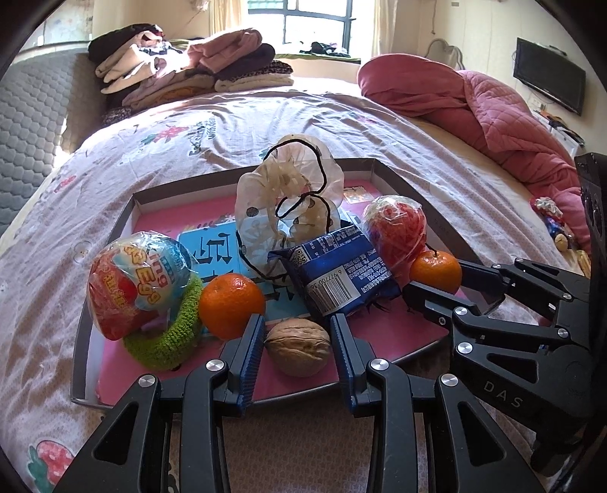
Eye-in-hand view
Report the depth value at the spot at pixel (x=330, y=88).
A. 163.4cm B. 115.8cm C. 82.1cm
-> C. 82.1cm
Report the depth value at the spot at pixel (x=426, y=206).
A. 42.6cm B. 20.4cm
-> B. 20.4cm
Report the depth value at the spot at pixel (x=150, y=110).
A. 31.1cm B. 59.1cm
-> B. 59.1cm
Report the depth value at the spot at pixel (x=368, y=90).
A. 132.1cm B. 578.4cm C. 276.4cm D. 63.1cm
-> D. 63.1cm
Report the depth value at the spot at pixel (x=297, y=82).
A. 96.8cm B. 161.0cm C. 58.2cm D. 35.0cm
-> A. 96.8cm
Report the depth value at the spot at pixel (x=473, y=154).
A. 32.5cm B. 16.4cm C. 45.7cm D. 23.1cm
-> C. 45.7cm
